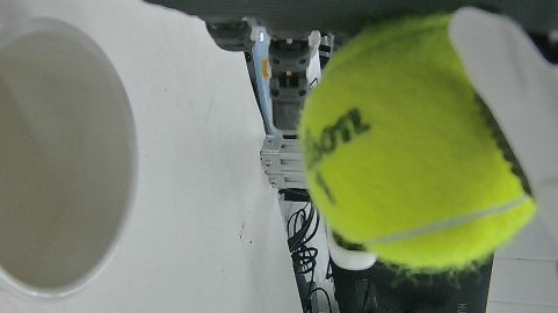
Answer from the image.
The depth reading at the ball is 11.0 centimeters.
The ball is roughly 4.2 centimeters across.
